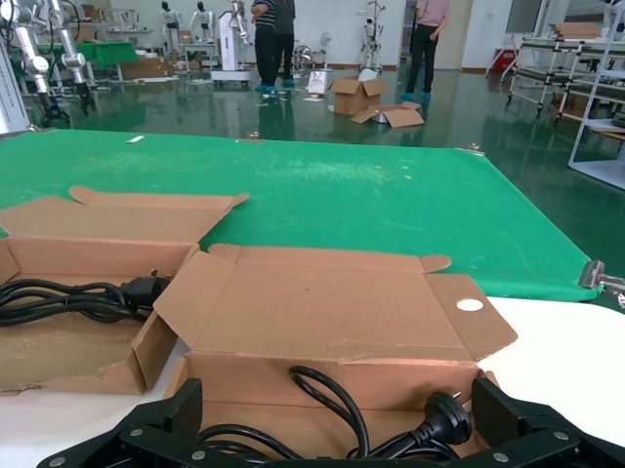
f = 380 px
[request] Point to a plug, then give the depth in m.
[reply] (x=445, y=416), 0.27 m
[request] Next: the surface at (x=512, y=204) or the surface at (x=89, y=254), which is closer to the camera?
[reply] The surface at (x=89, y=254)
